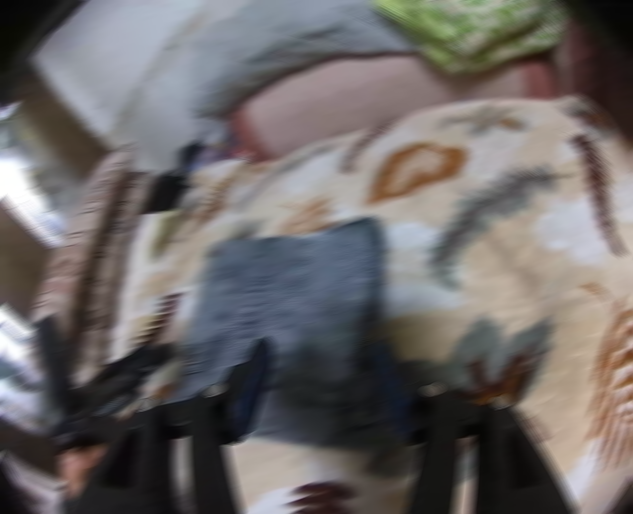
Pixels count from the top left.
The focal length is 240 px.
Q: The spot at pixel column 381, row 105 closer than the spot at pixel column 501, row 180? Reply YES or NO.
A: NO
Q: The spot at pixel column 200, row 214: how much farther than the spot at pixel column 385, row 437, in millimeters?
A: 352 millimeters
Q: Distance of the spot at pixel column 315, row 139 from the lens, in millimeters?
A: 478 millimeters
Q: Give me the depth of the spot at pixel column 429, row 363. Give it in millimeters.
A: 157 millimeters
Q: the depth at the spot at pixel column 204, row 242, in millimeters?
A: 447 millimeters
